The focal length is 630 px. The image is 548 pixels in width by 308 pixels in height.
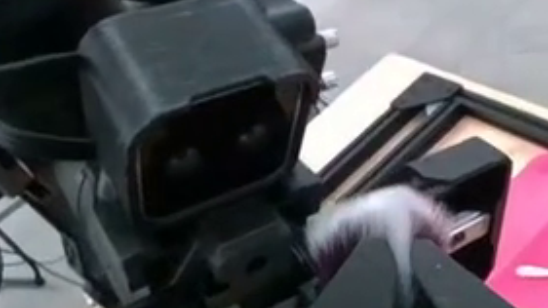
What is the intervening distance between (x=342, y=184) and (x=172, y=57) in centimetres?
54.9

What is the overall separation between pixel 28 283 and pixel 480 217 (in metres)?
2.534

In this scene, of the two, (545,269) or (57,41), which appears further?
(545,269)

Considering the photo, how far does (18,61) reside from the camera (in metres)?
0.195

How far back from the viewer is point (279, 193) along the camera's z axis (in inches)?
7.23

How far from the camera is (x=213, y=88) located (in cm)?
14.8

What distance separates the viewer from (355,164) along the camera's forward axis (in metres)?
0.700

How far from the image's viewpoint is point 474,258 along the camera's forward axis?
0.705ft

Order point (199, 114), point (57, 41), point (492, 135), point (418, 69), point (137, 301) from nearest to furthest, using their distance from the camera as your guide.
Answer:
1. point (199, 114)
2. point (137, 301)
3. point (57, 41)
4. point (492, 135)
5. point (418, 69)

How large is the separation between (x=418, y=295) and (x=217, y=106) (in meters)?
0.079

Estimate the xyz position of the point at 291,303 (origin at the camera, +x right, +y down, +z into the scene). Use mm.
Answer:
(5, 43, 183)

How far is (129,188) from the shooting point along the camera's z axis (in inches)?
6.18

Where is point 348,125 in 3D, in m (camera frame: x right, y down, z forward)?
(0.091, -0.034, 0.768)

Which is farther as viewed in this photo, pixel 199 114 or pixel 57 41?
pixel 57 41

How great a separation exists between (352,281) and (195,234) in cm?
9.3

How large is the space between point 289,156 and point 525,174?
1.286 feet

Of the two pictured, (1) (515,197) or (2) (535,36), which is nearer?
(1) (515,197)

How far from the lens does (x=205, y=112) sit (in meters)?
0.150

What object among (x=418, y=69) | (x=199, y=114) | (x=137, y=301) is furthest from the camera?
(x=418, y=69)

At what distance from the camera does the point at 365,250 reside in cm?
9.9

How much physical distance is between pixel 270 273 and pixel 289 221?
0.053ft

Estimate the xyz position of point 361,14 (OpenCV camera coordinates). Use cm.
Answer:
(39.7, -62.2, 282.0)

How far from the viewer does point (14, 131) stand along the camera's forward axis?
0.651 ft
